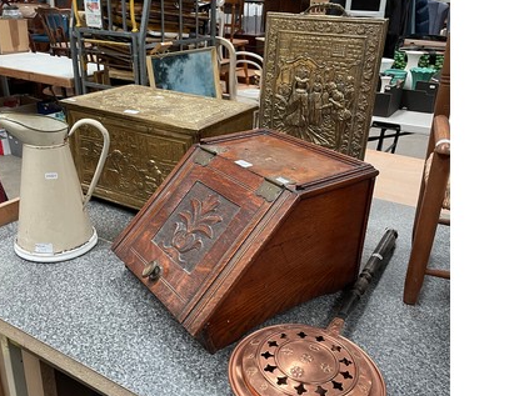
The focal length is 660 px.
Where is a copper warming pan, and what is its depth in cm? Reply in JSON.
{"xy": [312, 371], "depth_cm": 129.1}
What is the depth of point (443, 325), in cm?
158.9
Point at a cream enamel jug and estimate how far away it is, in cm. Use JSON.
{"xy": [51, 189], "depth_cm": 170.0}
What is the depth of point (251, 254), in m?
1.43
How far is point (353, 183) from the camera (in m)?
1.56
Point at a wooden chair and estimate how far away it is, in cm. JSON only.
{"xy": [430, 194], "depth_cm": 156.3}
